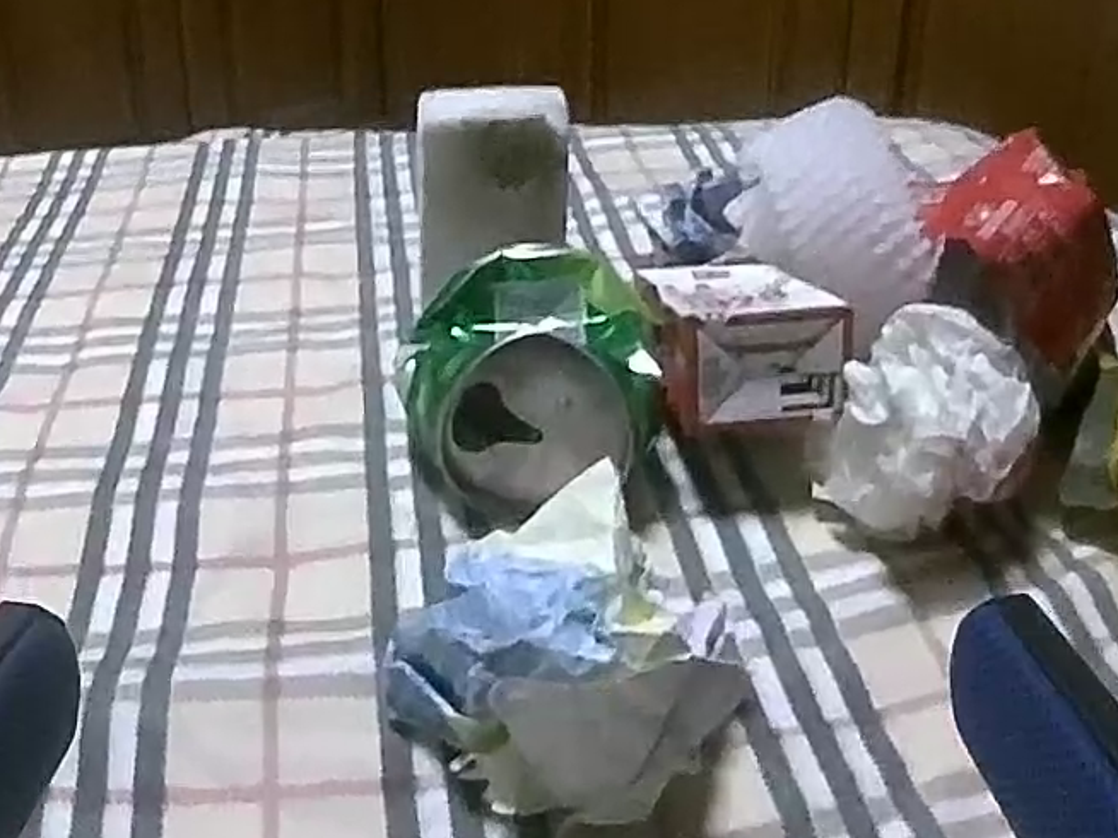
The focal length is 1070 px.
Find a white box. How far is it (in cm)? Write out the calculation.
Position in the image: (491, 163)
Edges: (417, 196), (569, 192)
Size in pixels = √((569 − 417)² + (196 − 192)²) = 152 px
True size ≈ 5.0 cm
Depth = focal length × true size / size in pixels = 1070 × 5.0 / 152 = 35.2 cm
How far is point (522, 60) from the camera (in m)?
1.562
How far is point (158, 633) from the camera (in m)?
0.281
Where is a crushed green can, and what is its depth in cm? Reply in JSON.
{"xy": [530, 377], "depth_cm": 30.7}
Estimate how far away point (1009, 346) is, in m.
0.300
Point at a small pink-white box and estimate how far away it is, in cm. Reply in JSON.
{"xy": [753, 346], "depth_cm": 31.1}
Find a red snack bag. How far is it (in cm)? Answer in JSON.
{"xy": [1026, 248], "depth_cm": 29.8}
